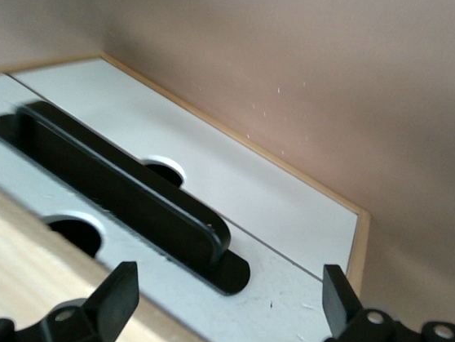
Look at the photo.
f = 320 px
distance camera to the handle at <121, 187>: 20.4 cm.
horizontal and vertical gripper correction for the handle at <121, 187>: Left by 7.5 cm / up by 3.4 cm.
